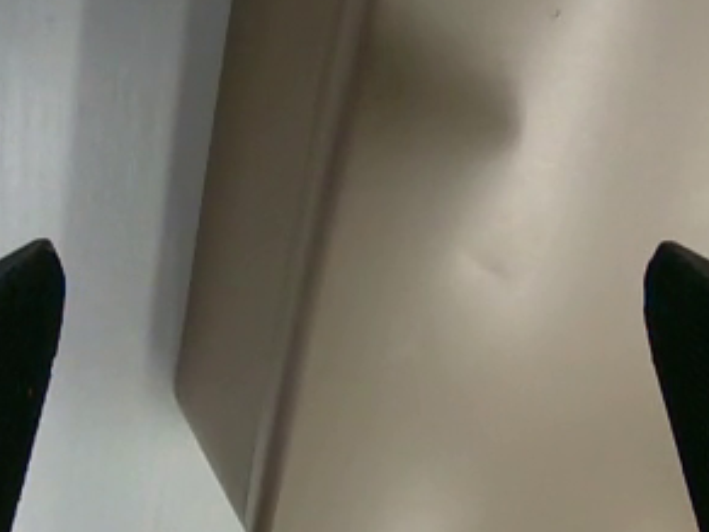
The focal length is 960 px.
> So which is further, the point at 195,518 or the point at 312,370?
point at 195,518
> Which is nearer to the camera, would you say: the point at 613,380 or the point at 455,54?
point at 455,54
> the depth at the point at 632,200 (millimeters)? Digits only.
181
